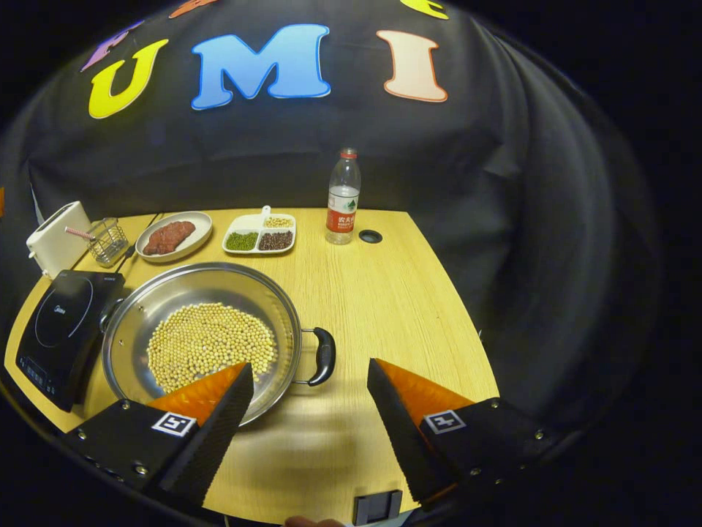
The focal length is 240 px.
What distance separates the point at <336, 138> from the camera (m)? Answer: 0.498 m.
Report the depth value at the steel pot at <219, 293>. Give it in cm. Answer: 32.3 cm.
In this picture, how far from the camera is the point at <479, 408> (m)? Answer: 0.072 m.
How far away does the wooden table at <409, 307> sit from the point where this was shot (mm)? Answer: 381 mm.
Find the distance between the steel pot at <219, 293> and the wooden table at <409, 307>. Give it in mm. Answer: 313 mm.
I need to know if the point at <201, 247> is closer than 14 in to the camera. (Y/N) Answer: N.
